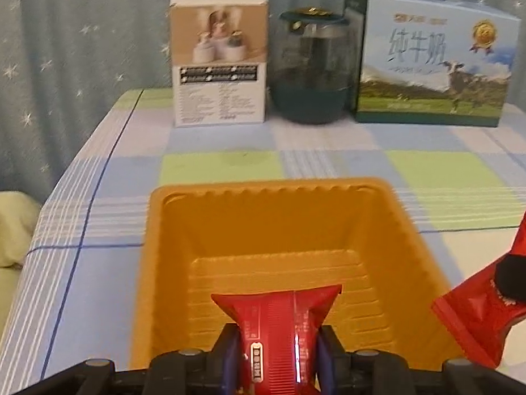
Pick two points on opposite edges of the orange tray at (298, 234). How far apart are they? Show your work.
True size ≈ 21.8 cm
Opposite edges: (140, 272), (441, 274)
Size in the image = √((441 − 140)² + (274 − 272)²) = 301 px
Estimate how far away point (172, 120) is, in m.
0.626
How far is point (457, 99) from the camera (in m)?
0.636
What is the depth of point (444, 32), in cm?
56.5
